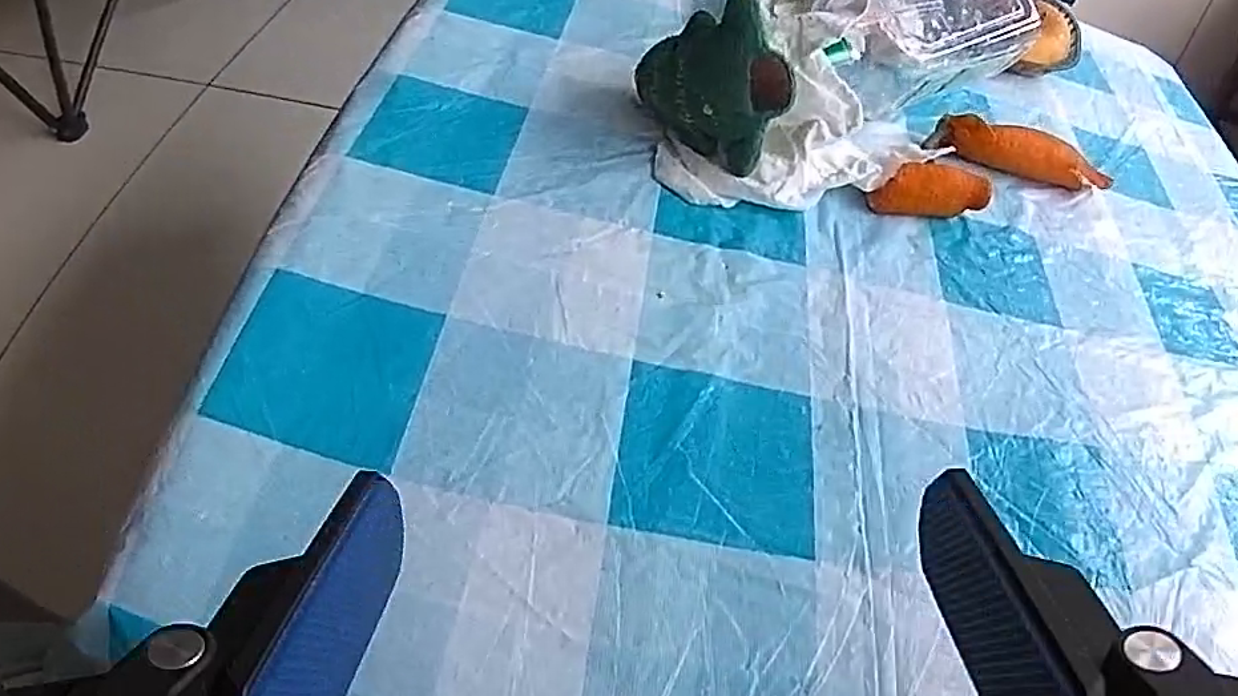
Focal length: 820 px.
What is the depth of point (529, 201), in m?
0.276
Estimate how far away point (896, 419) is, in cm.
24.1
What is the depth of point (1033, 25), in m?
0.348
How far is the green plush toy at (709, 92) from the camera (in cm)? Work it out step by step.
Real span ≈ 6.0 cm
Edges: (680, 142), (761, 5)
Span in the image = sqrt((761 - 680)^2 + (142 - 5)^2) = 159 px
Depth = focal length * real span / span in the image = 820 * 6.0 / 159 = 30.9 cm
